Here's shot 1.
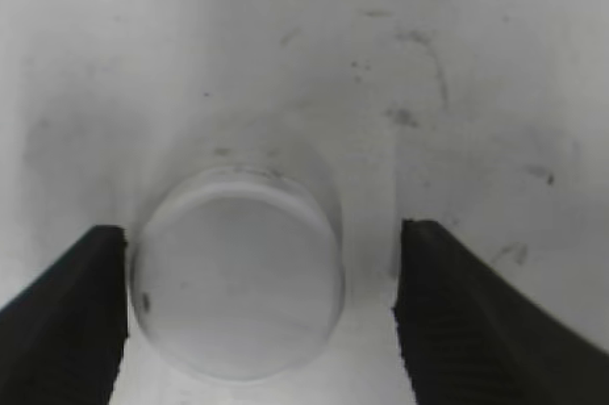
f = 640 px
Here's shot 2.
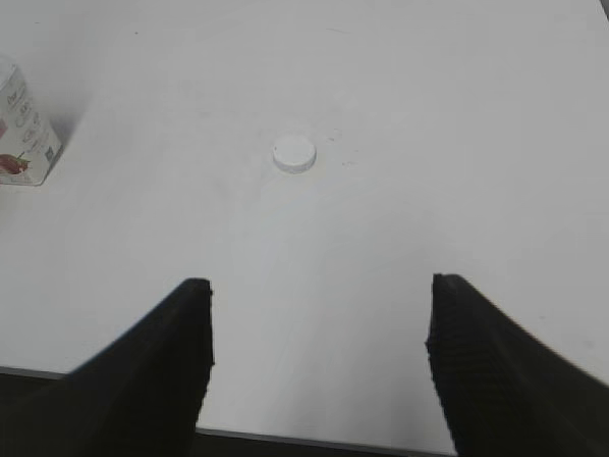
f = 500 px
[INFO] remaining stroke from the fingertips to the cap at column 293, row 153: 343 millimeters.
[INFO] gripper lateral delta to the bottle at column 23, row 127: Left: 230 millimeters.
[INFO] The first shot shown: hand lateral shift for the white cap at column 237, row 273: Left: 5 millimeters.
